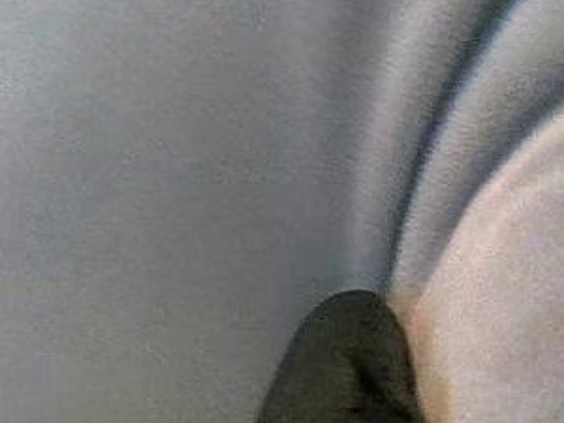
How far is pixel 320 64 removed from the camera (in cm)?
9.8

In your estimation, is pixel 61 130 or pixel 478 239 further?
pixel 61 130

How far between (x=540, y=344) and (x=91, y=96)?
0.208 ft

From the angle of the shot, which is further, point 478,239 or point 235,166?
point 235,166

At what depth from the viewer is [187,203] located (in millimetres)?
100

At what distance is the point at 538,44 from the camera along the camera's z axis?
0.085m

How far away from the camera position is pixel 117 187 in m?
0.100

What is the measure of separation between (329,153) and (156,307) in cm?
2.9

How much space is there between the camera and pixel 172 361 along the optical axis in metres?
0.097

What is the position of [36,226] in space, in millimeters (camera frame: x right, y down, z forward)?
(-30, 2, 100)

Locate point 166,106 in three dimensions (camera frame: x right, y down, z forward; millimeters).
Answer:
(-14, -13, 100)

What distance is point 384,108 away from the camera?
0.097 metres

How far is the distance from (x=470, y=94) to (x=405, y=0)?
0.049 ft

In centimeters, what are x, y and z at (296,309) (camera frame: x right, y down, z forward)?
(0.2, 1.3, 10.0)

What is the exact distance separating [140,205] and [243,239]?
13 millimetres

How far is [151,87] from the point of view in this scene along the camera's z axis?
10.0cm

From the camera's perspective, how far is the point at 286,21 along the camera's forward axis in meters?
0.098

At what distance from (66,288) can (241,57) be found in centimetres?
3.6

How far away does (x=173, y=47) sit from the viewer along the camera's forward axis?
0.326ft

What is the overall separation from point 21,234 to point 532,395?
0.066 metres
